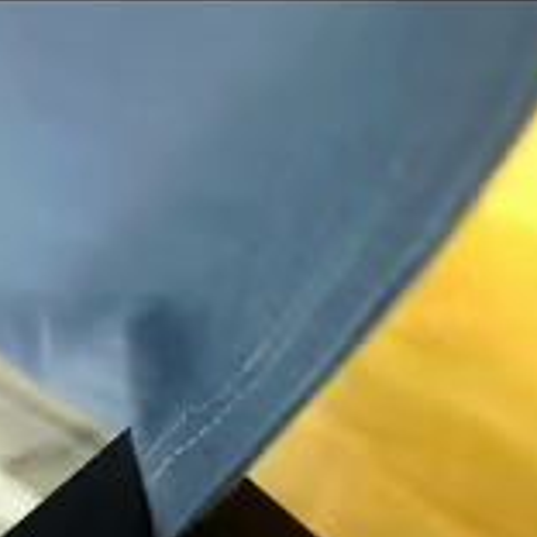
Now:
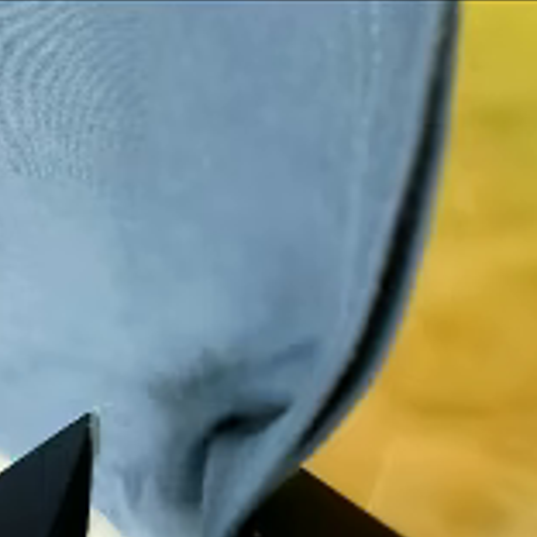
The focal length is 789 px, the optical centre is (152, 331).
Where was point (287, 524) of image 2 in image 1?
on the gripper
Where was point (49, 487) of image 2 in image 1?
on the gripper
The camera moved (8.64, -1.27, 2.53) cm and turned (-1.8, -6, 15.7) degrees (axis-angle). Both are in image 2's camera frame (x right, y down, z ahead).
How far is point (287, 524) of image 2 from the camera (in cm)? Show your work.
Same point in image 1: it moves with the camera, so can't triangulate
Estimated depth ≈ 13.9 cm
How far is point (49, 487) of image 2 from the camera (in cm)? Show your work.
Same point in image 1: it moves with the camera, so can't triangulate
Estimated depth ≈ 15.2 cm
